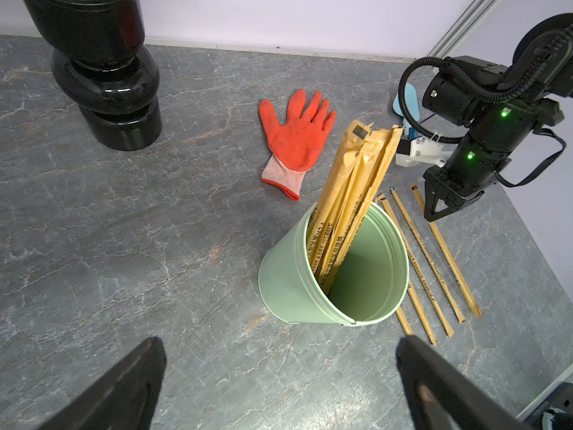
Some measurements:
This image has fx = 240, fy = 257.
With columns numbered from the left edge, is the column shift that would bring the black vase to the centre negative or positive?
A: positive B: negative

A

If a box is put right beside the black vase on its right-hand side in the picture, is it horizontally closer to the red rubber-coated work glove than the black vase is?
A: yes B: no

A

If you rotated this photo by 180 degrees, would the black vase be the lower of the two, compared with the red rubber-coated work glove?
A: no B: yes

B

